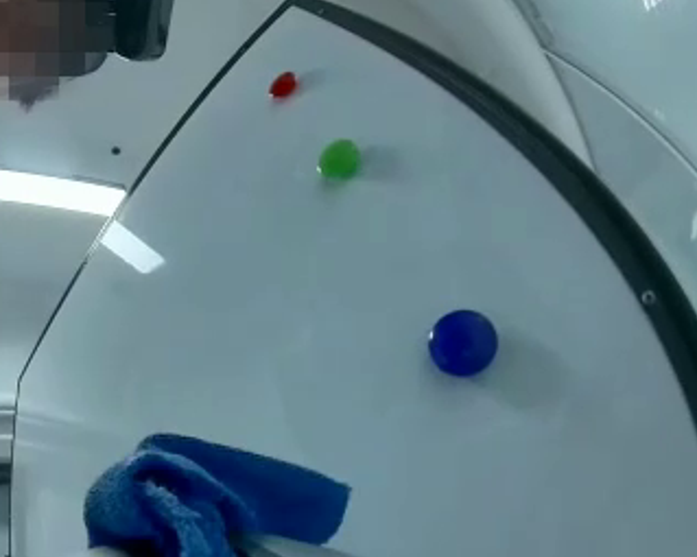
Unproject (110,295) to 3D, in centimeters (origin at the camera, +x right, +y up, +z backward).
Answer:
(-32.7, -0.7, -38.8)

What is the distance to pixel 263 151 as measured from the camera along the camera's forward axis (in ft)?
1.02

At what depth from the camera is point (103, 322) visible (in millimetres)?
371

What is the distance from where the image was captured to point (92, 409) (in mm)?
307

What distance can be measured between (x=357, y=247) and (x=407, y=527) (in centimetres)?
15.5

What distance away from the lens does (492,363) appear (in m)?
0.15

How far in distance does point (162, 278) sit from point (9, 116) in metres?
1.88

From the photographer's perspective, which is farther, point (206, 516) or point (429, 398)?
point (429, 398)

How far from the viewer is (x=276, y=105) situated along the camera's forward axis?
1.082 feet

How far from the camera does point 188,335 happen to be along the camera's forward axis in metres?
0.26

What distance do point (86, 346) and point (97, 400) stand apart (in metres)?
0.12

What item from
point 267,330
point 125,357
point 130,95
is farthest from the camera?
point 130,95

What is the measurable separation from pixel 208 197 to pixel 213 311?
0.456 ft

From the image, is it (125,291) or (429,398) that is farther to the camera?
(125,291)

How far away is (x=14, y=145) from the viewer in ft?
3.96

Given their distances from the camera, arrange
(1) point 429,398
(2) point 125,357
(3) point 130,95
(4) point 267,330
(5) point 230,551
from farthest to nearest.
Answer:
(3) point 130,95 > (2) point 125,357 > (4) point 267,330 > (1) point 429,398 > (5) point 230,551

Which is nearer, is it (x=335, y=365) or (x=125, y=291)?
(x=335, y=365)

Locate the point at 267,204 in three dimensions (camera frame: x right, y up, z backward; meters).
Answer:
(-0.063, 0.063, -0.277)

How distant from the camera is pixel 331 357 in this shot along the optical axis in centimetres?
19.1

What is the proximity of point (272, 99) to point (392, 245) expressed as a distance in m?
0.23

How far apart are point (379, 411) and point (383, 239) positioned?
0.10m

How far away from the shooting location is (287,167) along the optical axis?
0.28 metres

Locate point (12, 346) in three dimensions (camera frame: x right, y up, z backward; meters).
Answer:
(-2.349, -0.325, -1.513)
